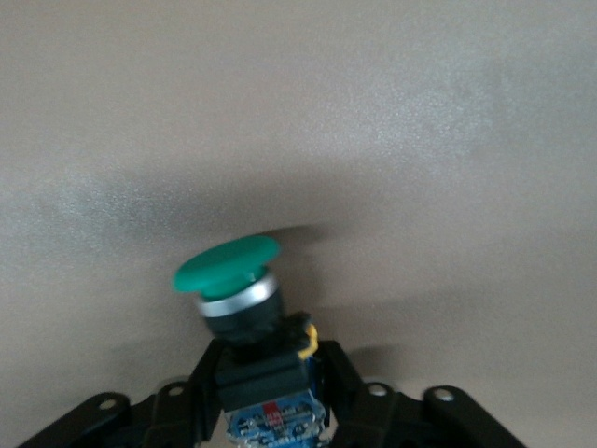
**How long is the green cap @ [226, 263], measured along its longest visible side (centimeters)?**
3.8 cm

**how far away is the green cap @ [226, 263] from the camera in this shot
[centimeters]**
12.2 cm

